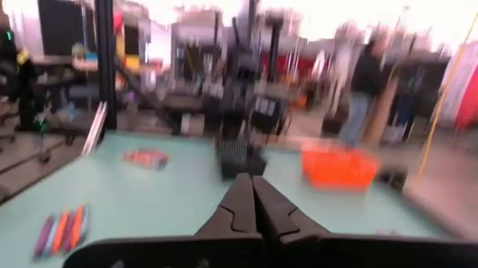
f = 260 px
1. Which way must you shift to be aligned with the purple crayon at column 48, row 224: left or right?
Left.
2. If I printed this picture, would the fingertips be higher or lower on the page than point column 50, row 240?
Higher.
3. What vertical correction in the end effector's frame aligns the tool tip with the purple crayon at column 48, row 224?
188 mm down.
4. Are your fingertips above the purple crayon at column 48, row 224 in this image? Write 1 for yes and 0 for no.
1.
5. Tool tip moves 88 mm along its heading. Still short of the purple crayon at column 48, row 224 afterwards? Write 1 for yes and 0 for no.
1
